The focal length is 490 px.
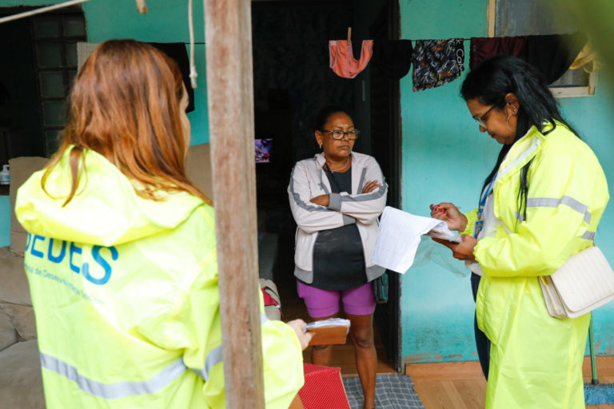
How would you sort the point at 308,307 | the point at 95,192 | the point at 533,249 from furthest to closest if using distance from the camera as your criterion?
the point at 308,307 > the point at 533,249 > the point at 95,192

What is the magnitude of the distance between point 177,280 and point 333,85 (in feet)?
18.3

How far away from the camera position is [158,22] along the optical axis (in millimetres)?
2791

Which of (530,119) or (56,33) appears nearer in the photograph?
(530,119)

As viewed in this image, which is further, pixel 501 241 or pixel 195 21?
pixel 195 21

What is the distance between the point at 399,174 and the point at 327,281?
0.85m

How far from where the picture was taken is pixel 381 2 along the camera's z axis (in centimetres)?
340

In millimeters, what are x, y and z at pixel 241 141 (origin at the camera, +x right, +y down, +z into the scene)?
(-107, -103, 796)

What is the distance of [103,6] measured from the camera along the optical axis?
2768mm

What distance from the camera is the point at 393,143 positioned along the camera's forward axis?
114 inches

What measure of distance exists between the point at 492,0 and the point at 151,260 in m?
2.58

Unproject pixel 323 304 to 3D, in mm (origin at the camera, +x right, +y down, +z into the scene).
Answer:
(81, 499, 2412)

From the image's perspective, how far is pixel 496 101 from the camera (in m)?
1.59

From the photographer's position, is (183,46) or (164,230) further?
(183,46)

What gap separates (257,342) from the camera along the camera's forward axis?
876 millimetres

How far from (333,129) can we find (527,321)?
1.29 metres

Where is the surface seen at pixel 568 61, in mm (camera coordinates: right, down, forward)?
(1265, -692, 2354)

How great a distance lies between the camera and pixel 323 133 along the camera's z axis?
248 cm

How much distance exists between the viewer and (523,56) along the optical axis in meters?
2.46

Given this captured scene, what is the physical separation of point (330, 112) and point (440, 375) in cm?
171

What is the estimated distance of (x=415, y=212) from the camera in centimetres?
289

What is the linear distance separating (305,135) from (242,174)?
18.5 ft

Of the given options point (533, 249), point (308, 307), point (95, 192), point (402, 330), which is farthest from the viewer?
point (402, 330)
